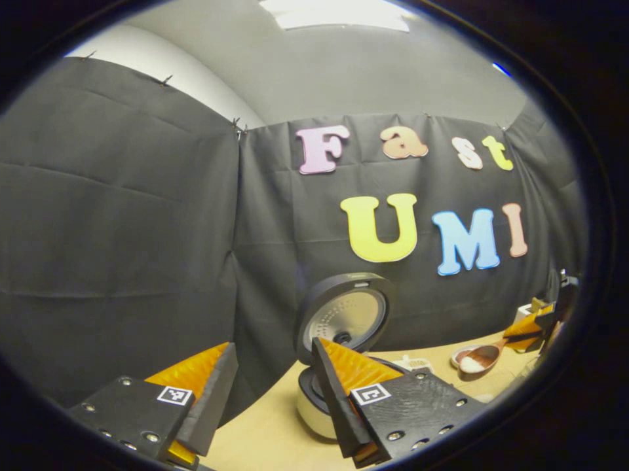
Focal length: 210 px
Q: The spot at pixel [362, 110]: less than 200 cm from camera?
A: no
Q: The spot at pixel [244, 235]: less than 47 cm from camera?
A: no
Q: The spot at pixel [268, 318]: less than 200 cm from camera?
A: yes
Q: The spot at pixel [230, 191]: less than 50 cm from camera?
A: no
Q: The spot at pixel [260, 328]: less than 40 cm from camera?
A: no
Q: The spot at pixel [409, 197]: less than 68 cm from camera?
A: no
